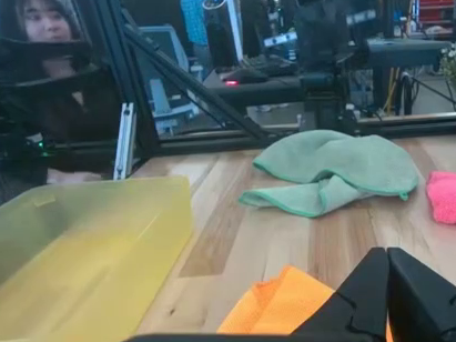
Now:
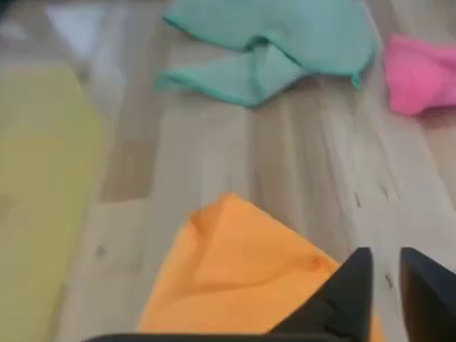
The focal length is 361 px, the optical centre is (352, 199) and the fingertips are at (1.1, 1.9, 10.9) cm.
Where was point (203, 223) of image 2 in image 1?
[264, 291]
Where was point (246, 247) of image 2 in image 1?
[301, 307]
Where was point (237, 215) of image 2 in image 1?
[295, 283]
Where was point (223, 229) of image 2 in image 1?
[281, 293]
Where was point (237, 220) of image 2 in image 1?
[294, 286]
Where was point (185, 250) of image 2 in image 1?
[245, 310]
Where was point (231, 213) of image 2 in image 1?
[289, 281]
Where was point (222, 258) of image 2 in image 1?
[277, 315]
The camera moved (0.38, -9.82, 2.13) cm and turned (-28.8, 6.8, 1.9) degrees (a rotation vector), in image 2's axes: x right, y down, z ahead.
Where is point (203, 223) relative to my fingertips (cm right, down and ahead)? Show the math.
Same point in image 1: (264, 291)
Lens distortion: small
Corrected for the turn = (264, 291) rotated by (28.8, -6.8, -1.9) degrees = (216, 109)
Shift in y = 109 - 223 = -114 px
Pixels from centre = 109 - 199 = -90 px
Depth = (focal length * move down - pixels from centre * move ahead) / shift = (361 * (-9.82) - (-90) * 2.13) / (-114) = (-3545.02 - (-191.7)) / (-114) = -3353.32 / (-114) = 29.4 cm
Right of the camera = (x - centre x) * depth / focal length = (203 - 352) * 29.4 / 361 = -12.1 cm
Down from the camera = (y - centre y) * depth / focal length = (223 - 199) * 29.4 / 361 = 2.0 cm
From the fingertips = (right, down, depth) - fingertips = (-12.1, 2.0, 29.4) - (1.1, 1.9, 10.9) = (-13.2, 0.1, 18.5) cm
Between the fingers? no
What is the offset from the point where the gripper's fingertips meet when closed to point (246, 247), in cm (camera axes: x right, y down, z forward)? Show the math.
Same point in image 1: (301, 307)
Lens distortion: small
Corrected for the turn = (301, 307) rotated by (28.8, -6.8, -1.9) degrees = (258, 124)
Shift in y = 124 - 247 = -123 px
Pixels from centre = 124 - 199 = -75 px
Depth = (focal length * move down - pixels from centre * move ahead) / shift = (361 * (-9.82) - (-75) * 2.13) / (-123) = (-3545.02 - (-159.75)) / (-123) = -3385.27 / (-123) = 27.5 cm
Right of the camera = (x - centre x) * depth / focal length = (246 - 352) * 27.5 / 361 = -8.1 cm
Down from the camera = (y - centre y) * depth / focal length = (247 - 199) * 27.5 / 361 = 3.7 cm
From the fingertips = (right, down, depth) - fingertips = (-8.1, 3.7, 27.5) - (1.1, 1.9, 10.9) = (-9.2, 1.8, 16.6) cm
Between the fingers? no
